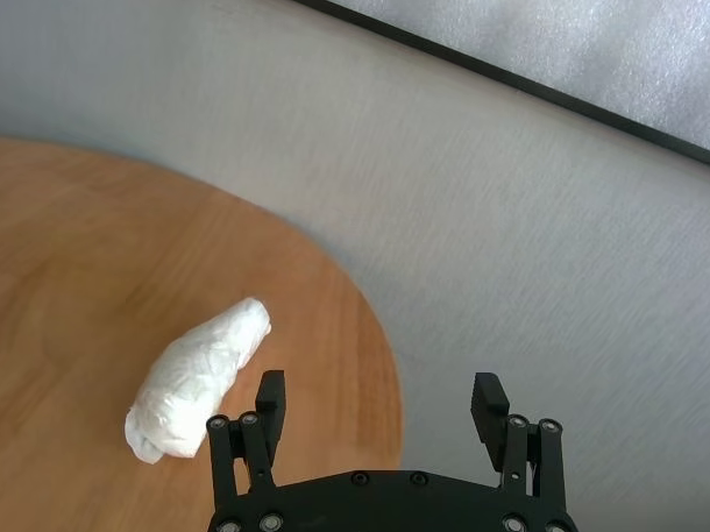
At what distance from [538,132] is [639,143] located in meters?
0.096

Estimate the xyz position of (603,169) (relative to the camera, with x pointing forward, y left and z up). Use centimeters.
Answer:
(47.3, -25.6, 10.0)

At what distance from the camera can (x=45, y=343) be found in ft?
0.992

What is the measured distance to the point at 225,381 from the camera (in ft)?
0.925

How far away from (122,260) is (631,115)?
0.489 metres

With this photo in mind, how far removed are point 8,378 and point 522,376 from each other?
53.7 centimetres

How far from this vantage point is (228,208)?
556mm

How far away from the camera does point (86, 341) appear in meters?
0.316

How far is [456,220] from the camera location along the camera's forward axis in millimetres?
534

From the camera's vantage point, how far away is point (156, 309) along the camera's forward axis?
0.367 metres

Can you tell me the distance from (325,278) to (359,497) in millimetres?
387

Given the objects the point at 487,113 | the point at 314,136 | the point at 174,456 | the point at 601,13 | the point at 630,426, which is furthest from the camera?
the point at 630,426

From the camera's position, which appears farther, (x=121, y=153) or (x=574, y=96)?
(x=121, y=153)

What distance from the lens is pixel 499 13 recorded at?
0.425m

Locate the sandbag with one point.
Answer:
(198, 376)

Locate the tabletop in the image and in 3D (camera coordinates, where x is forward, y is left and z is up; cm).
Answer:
(80, 271), at (37.3, 22.6, -0.5)

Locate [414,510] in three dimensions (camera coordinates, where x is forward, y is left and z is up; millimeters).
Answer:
(106, -14, -56)

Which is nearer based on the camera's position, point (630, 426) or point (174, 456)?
point (174, 456)

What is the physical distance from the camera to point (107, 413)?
0.276 m
